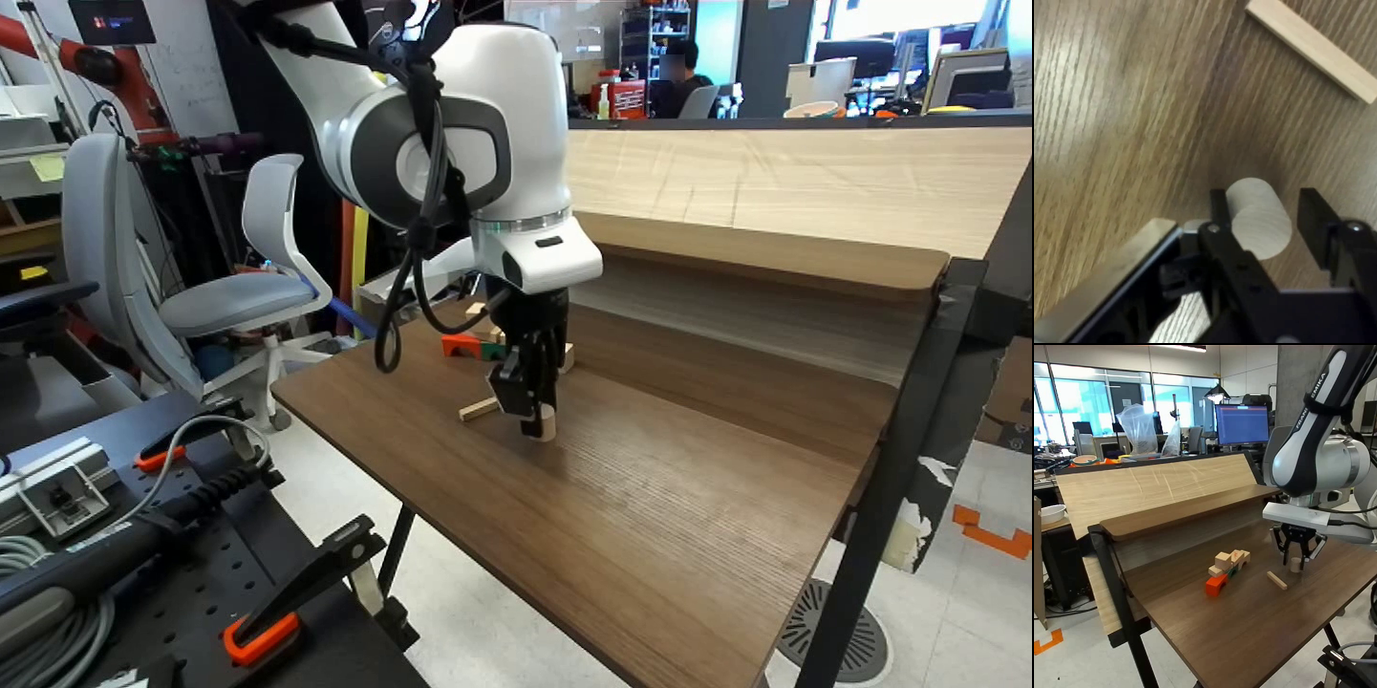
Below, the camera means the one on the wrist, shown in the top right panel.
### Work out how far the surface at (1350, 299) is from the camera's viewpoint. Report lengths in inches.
Depth: 3 inches.

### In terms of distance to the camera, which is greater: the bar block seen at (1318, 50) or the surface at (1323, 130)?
The surface at (1323, 130), I'd say.

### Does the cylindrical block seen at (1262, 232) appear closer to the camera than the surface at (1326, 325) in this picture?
Nope.

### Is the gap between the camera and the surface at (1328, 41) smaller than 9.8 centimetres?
Nope.

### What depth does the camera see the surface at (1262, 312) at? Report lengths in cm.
8 centimetres or so.

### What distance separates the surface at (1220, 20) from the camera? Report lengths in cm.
It's about 16 centimetres away.

